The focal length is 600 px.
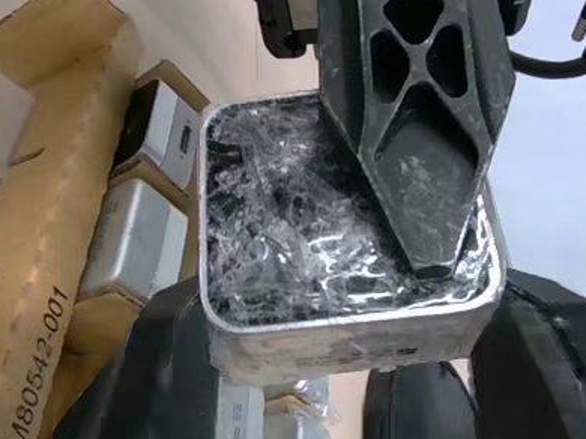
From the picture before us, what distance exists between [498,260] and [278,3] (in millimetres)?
91

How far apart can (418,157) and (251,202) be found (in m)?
0.03

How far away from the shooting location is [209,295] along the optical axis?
81 mm

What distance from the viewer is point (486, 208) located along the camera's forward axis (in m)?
0.08

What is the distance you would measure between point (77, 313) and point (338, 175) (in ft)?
0.33

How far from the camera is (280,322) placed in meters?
0.08

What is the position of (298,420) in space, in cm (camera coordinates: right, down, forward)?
(0.2, 7.2, 21.1)

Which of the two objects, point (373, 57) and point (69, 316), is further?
point (69, 316)

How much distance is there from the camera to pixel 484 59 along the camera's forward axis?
8.3 cm

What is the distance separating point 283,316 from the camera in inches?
3.06

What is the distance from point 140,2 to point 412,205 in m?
0.25

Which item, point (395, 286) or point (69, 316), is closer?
point (395, 286)

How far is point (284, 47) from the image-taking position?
0.542 ft

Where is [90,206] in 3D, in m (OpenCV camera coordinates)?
(-0.059, -0.004, 0.173)

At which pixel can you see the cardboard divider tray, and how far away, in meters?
(38,323), 0.140 meters

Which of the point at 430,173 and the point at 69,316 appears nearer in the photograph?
the point at 430,173

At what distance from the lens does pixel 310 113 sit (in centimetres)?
9.5

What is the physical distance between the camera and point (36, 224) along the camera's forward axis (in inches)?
6.32
